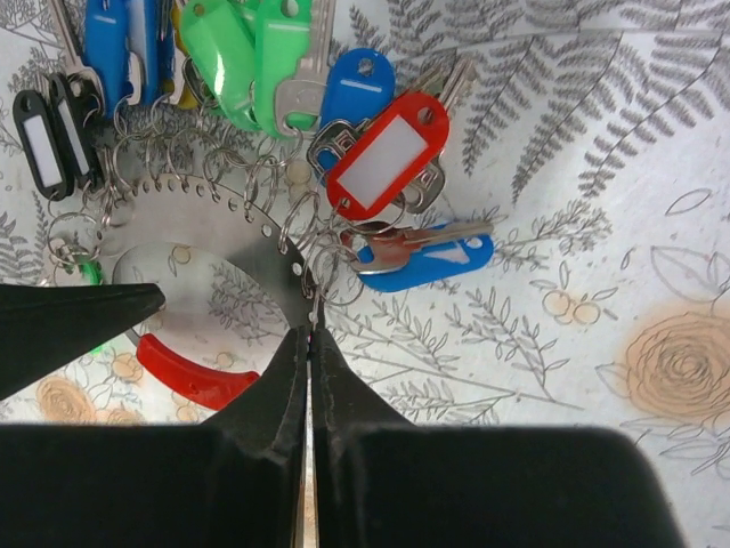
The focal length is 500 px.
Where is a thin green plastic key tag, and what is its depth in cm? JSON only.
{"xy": [217, 37], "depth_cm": 17.1}
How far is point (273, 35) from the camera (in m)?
0.17
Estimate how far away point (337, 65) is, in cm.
16.6
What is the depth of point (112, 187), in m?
0.21
